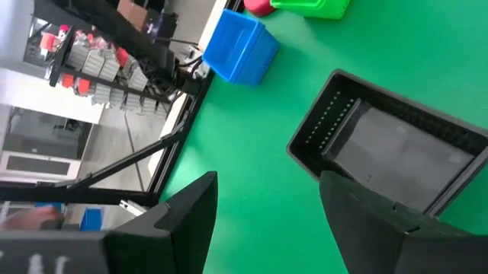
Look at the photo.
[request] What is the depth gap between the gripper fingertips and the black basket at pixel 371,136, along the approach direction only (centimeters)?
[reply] 17.4 cm
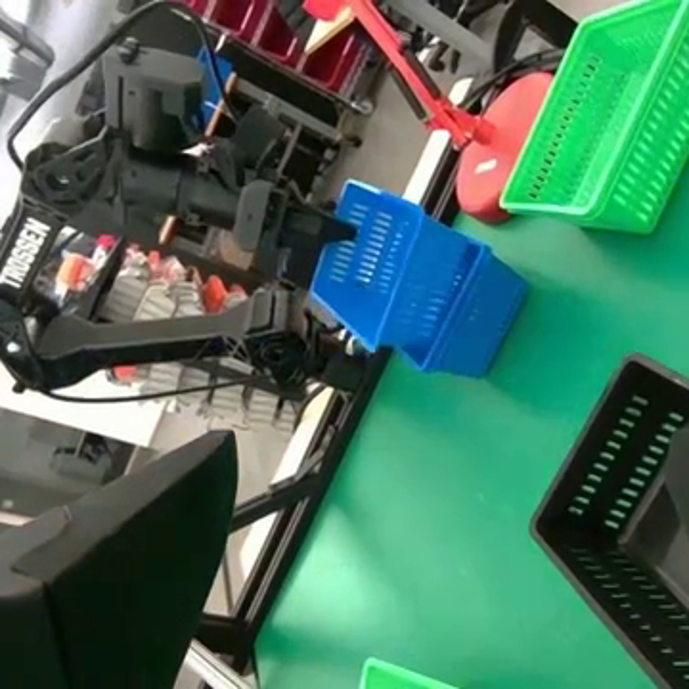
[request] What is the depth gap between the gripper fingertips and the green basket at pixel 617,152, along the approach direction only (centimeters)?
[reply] 29.5 cm
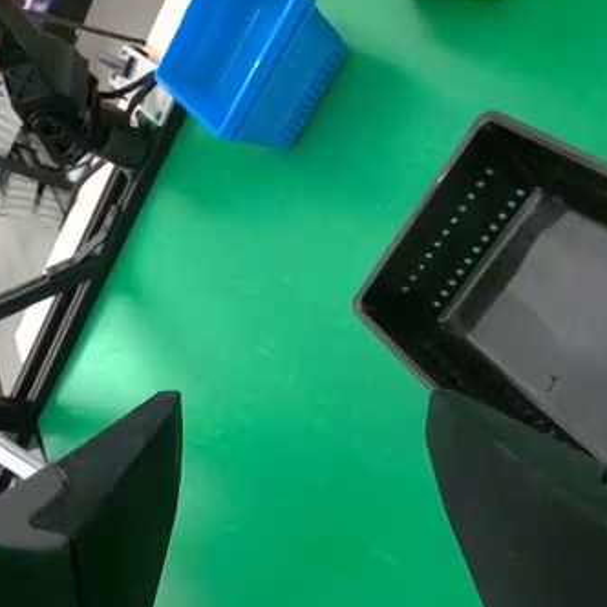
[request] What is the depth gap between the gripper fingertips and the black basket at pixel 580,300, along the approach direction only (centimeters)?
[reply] 16.3 cm
